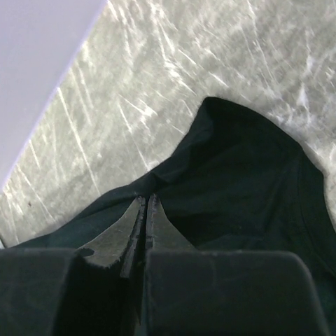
The left/right displacement of the cloth at (237, 182) relative to the tool tip is 85 millimeters right.
Looking down the gripper's axis, the fingertips are behind the cloth at (237, 182) by 87 millimeters.
